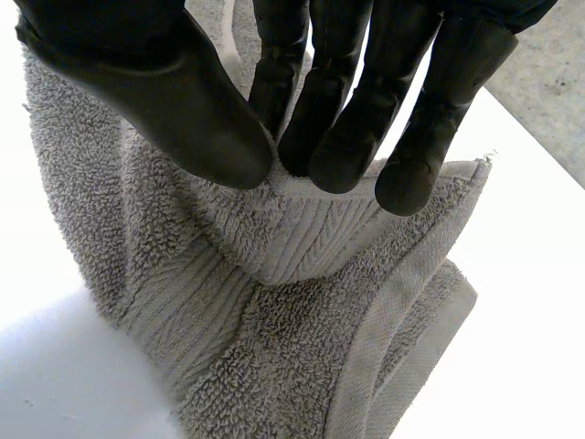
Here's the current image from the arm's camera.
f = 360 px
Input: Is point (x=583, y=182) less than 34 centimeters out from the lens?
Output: No
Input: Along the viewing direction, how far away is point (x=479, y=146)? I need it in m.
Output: 0.495 meters
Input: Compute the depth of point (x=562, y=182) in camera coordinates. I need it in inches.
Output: 21.3 inches
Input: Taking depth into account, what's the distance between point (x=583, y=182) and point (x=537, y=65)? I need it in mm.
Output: 199 millimeters
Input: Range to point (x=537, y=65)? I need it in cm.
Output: 56.5 centimeters
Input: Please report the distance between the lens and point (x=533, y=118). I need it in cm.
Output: 58.7 centimeters
